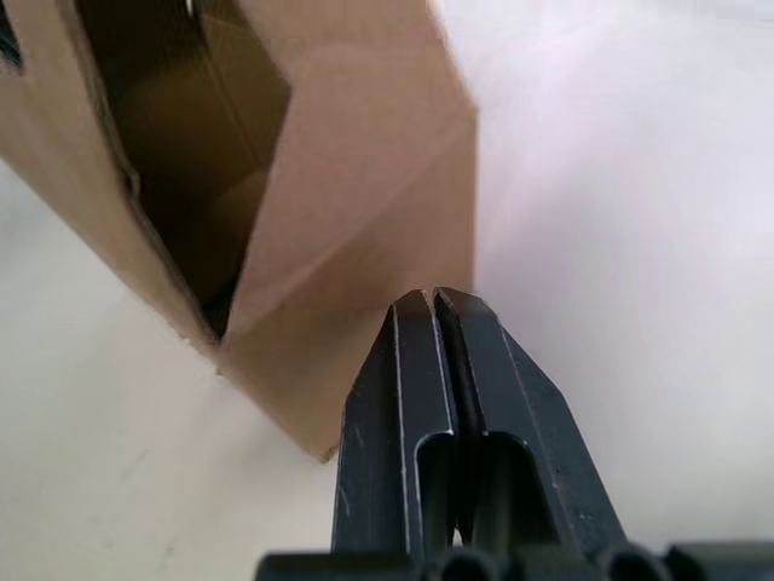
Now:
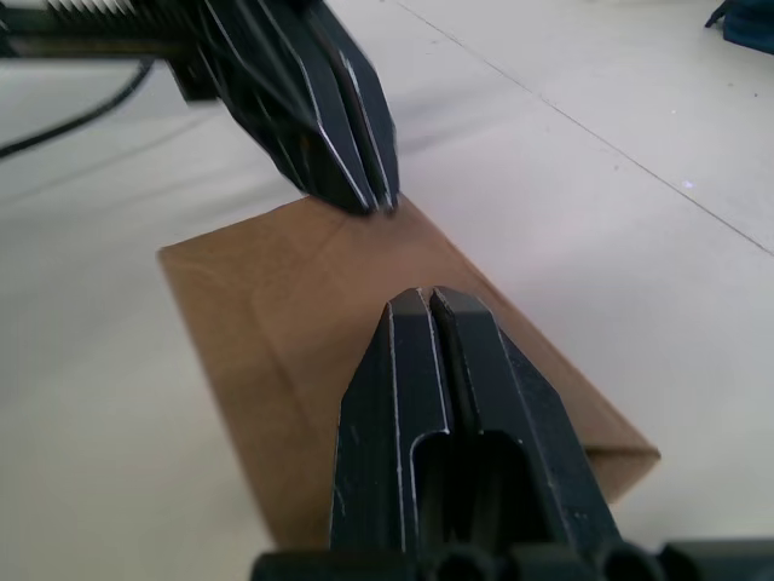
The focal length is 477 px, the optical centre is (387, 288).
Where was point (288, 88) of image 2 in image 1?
out of view
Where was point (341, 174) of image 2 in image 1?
moved
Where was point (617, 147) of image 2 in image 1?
out of view
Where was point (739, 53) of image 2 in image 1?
out of view
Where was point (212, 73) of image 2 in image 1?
out of view
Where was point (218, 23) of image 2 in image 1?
out of view
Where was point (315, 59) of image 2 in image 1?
out of view
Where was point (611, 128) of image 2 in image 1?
out of view
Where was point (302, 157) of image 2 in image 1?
moved
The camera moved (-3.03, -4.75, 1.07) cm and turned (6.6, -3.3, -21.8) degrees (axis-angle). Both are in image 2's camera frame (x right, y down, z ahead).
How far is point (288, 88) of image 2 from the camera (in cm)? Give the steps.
Same point in image 1: out of view, so can't triangulate
Depth: about 10.1 cm
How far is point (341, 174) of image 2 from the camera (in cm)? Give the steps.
Same point in image 1: it moved, so can't triangulate
Depth: about 9.9 cm
